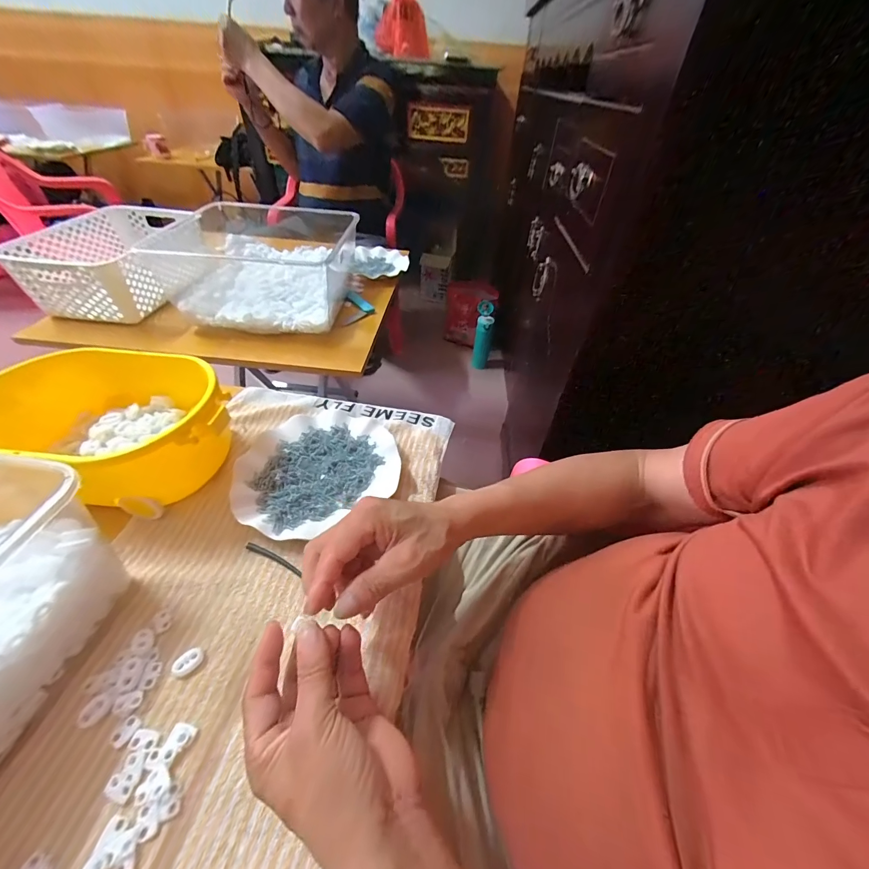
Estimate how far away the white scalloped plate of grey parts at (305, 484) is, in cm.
44.0
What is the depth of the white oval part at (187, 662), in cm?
30.0
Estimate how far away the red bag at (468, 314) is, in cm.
156.3
